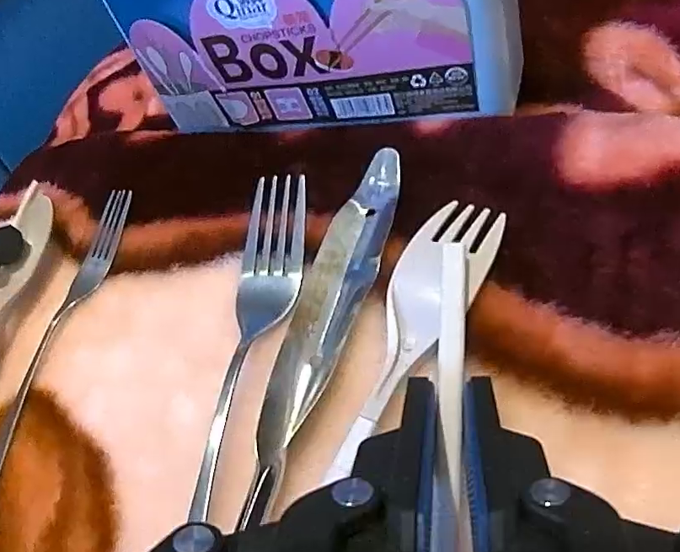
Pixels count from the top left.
The estimated depth of the plastic fork at pixel [434, 257] from the camera is 15.2 cm.
Depth-wise, of the white chopstick at pixel [452, 299] and the spot at [507, 501], the nearer is the spot at [507, 501].
The distance from the camera to the spot at [380, 112] exceeds that to the spot at [420, 226] by 4.3 cm.
The camera sees the spot at [157, 233] at a depth of 21.5 cm.
